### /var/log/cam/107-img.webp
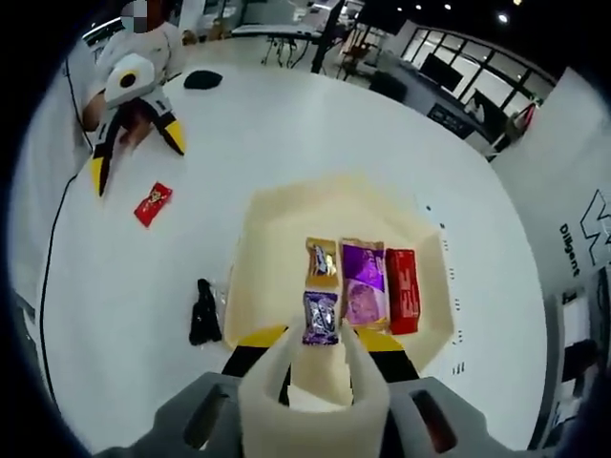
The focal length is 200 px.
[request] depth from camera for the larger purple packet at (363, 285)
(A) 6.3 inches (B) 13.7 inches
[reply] (A) 6.3 inches
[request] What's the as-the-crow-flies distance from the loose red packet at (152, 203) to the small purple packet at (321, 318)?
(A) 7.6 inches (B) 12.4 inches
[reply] (A) 7.6 inches
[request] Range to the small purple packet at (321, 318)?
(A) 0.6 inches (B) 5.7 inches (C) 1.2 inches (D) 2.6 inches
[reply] (B) 5.7 inches
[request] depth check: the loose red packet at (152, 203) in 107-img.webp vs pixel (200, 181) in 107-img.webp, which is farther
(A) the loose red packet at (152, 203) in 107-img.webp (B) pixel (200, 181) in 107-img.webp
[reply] (B) pixel (200, 181) in 107-img.webp
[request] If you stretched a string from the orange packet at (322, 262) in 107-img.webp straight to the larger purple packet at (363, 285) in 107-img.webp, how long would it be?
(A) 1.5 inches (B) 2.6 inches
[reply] (A) 1.5 inches
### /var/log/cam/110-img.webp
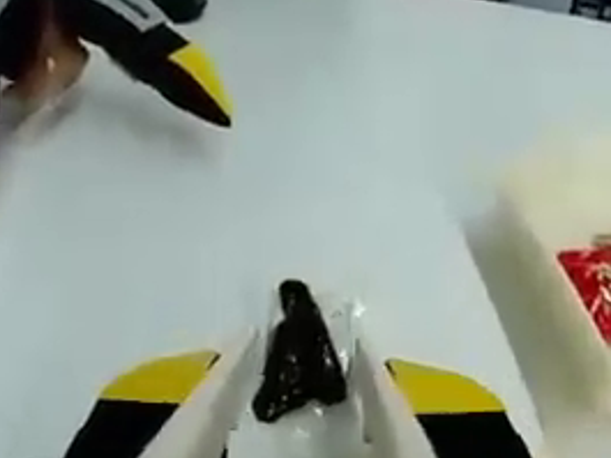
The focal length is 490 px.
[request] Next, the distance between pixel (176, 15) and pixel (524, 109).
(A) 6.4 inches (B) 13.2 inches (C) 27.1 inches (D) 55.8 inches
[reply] (B) 13.2 inches
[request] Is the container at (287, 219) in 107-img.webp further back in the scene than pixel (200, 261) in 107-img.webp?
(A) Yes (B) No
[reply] (A) Yes
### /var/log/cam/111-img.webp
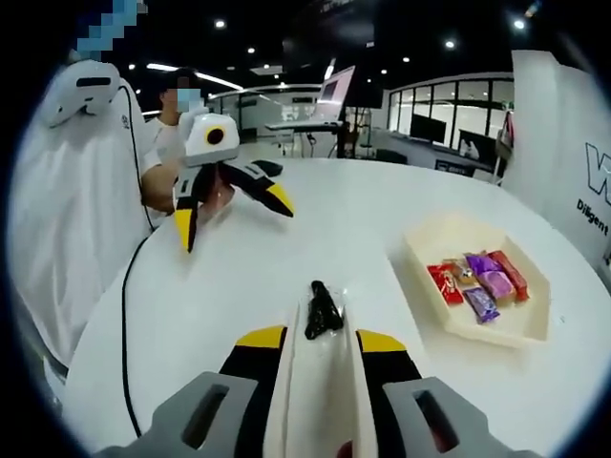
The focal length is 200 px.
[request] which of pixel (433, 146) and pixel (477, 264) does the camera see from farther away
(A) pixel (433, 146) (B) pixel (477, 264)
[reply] (A) pixel (433, 146)
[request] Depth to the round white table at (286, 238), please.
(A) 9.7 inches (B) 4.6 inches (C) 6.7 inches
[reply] (A) 9.7 inches
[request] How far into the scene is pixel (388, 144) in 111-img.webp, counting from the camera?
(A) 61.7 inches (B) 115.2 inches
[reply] (B) 115.2 inches
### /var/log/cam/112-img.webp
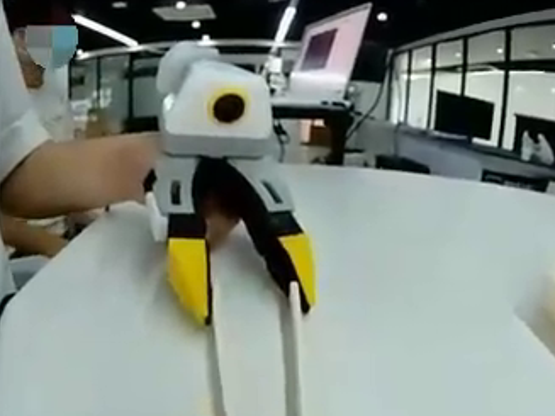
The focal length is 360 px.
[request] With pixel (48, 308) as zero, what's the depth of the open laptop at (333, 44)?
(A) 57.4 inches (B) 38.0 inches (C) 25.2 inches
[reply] (C) 25.2 inches
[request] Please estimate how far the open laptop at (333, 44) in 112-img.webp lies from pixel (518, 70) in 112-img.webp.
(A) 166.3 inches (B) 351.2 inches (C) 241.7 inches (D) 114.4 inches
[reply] (A) 166.3 inches
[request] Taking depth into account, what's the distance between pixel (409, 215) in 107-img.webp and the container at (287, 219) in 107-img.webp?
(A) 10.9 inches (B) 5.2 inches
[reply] (B) 5.2 inches
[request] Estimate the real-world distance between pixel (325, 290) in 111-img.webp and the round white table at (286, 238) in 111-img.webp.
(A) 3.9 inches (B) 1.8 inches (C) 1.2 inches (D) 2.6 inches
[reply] (A) 3.9 inches
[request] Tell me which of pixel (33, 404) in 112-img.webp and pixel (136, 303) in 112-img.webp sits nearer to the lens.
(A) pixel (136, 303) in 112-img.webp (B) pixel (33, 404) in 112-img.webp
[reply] (B) pixel (33, 404) in 112-img.webp
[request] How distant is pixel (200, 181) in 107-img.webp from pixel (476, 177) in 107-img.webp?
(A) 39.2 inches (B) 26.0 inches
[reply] (B) 26.0 inches
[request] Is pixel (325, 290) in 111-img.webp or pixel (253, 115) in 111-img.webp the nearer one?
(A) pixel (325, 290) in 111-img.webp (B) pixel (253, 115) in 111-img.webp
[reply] (A) pixel (325, 290) in 111-img.webp
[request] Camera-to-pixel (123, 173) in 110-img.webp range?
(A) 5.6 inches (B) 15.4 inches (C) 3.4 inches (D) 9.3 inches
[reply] (D) 9.3 inches
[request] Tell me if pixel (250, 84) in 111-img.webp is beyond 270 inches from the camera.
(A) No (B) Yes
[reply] (A) No
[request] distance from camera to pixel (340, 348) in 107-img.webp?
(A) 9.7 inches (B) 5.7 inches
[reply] (B) 5.7 inches
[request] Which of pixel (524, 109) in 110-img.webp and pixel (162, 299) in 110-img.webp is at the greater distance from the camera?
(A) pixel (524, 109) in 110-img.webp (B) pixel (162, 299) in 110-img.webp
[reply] (A) pixel (524, 109) in 110-img.webp
